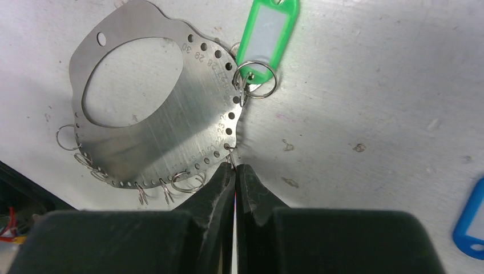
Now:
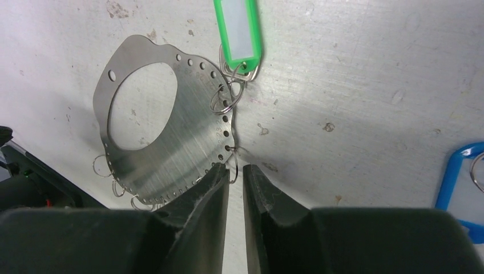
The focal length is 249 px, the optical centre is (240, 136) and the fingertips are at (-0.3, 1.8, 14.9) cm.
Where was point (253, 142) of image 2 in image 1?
[275, 157]
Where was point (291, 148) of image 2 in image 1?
[316, 165]
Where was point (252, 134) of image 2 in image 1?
[275, 149]
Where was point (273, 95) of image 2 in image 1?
[304, 112]
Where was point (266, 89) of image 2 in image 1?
[298, 106]
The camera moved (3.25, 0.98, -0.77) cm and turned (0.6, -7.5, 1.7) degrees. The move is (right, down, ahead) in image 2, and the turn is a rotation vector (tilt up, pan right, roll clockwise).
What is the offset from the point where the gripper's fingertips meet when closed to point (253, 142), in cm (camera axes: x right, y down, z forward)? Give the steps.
Same point in image 1: (275, 157)
Lens distortion: small
Corrected for the turn = (275, 157) rotated by (-0.6, 7.5, -1.7) degrees = (310, 159)
Disparity in x = 310 - 253 = 57 px
Pixels from centre = 310 - 240 = 70 px
Depth = (focal length * move right - pixels from centre * move ahead) / disparity = (249 * 3.25 - 70 * (-0.77)) / 57 = (809.25 - (-53.9)) / 57 = 863.15 / 57 = 15.1 cm
Right of the camera = (x - centre x) * depth / focal length = (253 - 240) * 15.1 / 249 = 0.8 cm
Down from the camera = (y - centre y) * depth / focal length = (142 - 136) * 15.1 / 249 = 0.4 cm
Offset = (right, down, depth) - fingertips = (0.8, 0.4, 15.1) - (-0.3, 1.8, 14.9) = (1.1, -1.4, 0.2) cm
Between the fingers? maybe
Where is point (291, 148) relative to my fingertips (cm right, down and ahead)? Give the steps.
Same point in image 1: (316, 165)
Lens distortion: small
Corrected for the turn = (316, 165) rotated by (-0.6, 7.5, -1.7) degrees = (354, 166)
Disparity in x = 354 - 291 = 63 px
Pixels from centre = 354 - 240 = 114 px
Depth = (focal length * move right - pixels from centre * move ahead) / disparity = (249 * 3.25 - 114 * (-0.77)) / 63 = (809.25 - (-87.78)) / 63 = 897.03 / 63 = 14.2 cm
Right of the camera = (x - centre x) * depth / focal length = (291 - 240) * 14.2 / 249 = 2.9 cm
Down from the camera = (y - centre y) * depth / focal length = (148 - 136) * 14.2 / 249 = 0.7 cm
Offset = (right, down, depth) - fingertips = (2.9, 0.7, 14.2) - (-0.3, 1.8, 14.9) = (3.2, -1.1, -0.7) cm
Between the fingers? maybe
